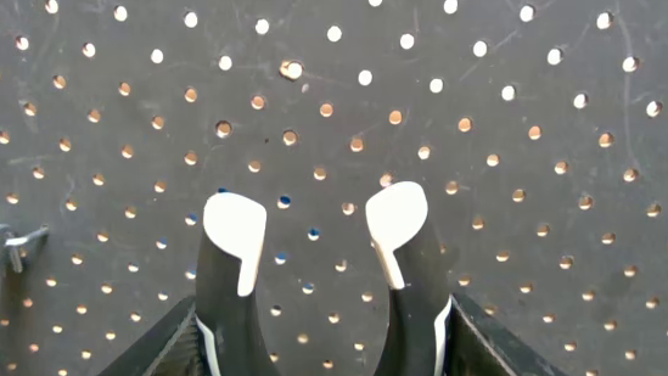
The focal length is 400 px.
<question>What's the range from the camera to the surface at x=488, y=365, in meters?</question>
<answer>0.069</answer>
<question>What's the depth of the surface at x=656, y=275 in this frame, in meters?</question>
<answer>0.166</answer>
<question>What's the distance from my viewpoint to the surface at x=50, y=213, in meters?</question>
<answer>0.162</answer>
<question>Depth of the surface at x=3, y=1 from the viewer, in meters?</question>
<answer>0.134</answer>
